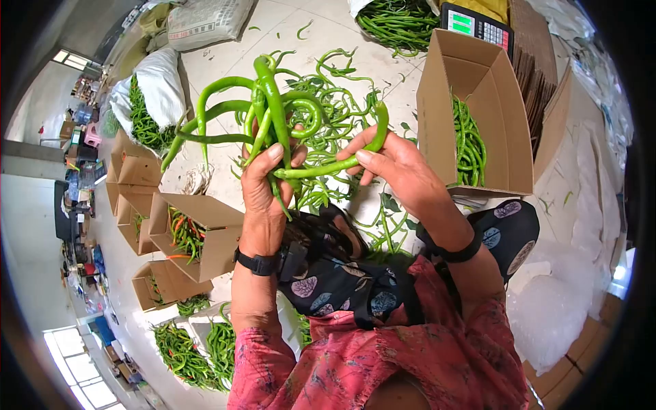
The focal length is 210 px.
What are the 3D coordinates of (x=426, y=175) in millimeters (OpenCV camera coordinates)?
(111, -18, 200)

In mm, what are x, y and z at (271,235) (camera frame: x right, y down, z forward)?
(-71, 62, 295)

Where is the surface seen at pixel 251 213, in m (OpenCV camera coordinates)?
(-0.093, 0.027, 0.273)

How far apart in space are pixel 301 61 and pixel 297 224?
814mm

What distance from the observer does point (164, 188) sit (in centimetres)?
106.8

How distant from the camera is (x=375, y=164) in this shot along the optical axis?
226mm

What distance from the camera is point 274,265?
12.22 inches

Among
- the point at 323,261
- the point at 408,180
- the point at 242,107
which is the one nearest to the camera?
the point at 408,180

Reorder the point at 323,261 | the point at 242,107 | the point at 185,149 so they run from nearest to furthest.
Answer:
the point at 242,107, the point at 323,261, the point at 185,149

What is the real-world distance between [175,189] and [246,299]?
3.525 feet

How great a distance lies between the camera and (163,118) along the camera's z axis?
2.815ft

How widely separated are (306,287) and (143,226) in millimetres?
778

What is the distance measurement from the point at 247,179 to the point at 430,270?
1.426ft

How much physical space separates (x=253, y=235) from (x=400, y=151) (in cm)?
22.1

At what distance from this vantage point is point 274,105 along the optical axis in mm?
195

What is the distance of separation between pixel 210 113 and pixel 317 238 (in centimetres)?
31.1

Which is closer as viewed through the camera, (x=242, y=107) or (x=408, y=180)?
(x=408, y=180)

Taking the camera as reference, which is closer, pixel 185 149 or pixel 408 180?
pixel 408 180

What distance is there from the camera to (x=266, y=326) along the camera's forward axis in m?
0.288

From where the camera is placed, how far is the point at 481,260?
8.37 inches

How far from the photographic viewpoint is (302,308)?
0.418 m

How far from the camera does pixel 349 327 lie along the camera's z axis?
0.357 m
